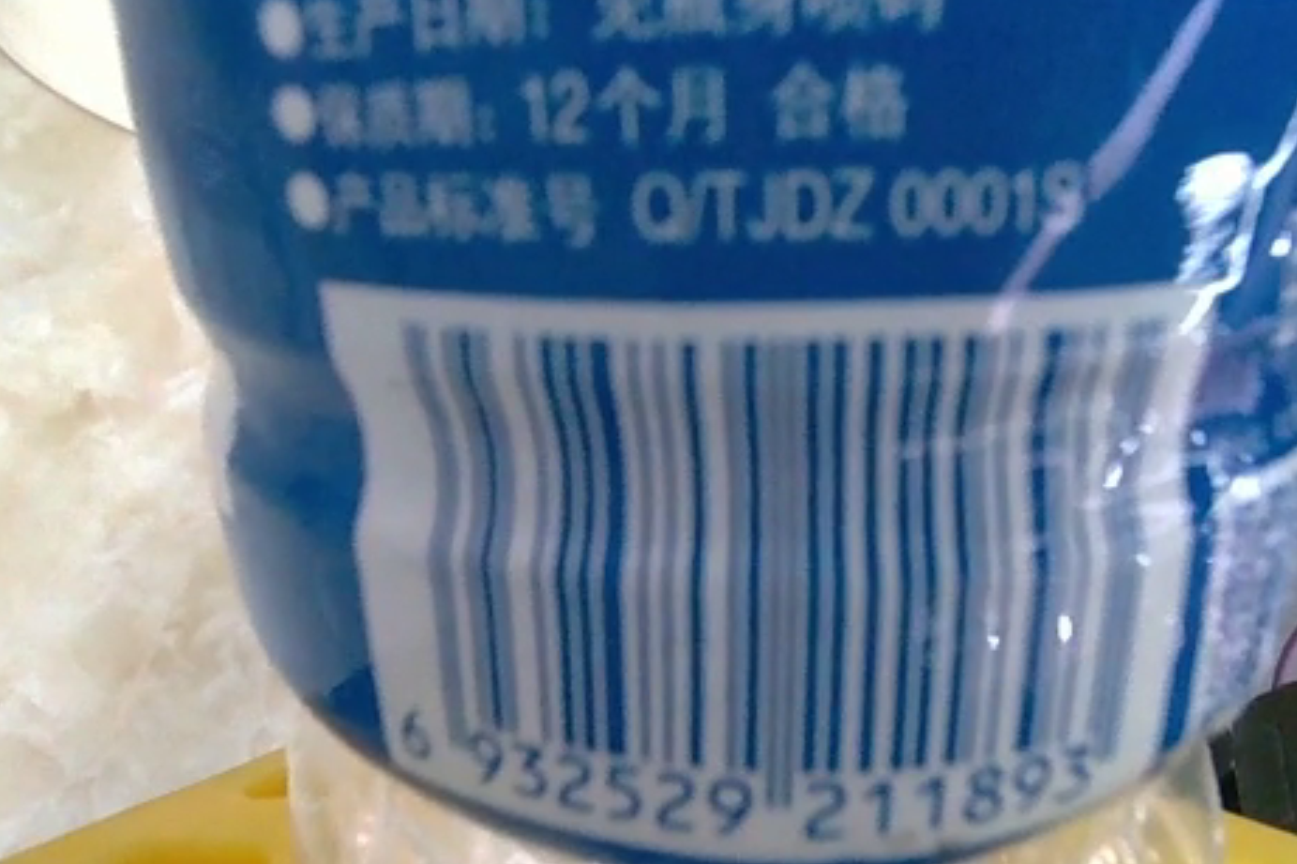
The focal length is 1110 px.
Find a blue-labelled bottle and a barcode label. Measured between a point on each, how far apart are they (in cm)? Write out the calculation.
Blue-labelled bottle: at (763, 173), depth ≈ 4.8 cm
Barcode label: at (738, 553), depth ≈ 5.1 cm
Gap across the image ≈ 1.7 cm
Depth gap = 5.1 - 4.8 = 0.3 cm
Straight-line distance = sqrt(gap across the image^2 + depth gap^2) = sqrt(1.7^2 + 0.3^2) = 1.7 cm
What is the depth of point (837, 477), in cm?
5.1
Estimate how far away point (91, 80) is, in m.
0.41
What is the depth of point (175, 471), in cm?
36.9
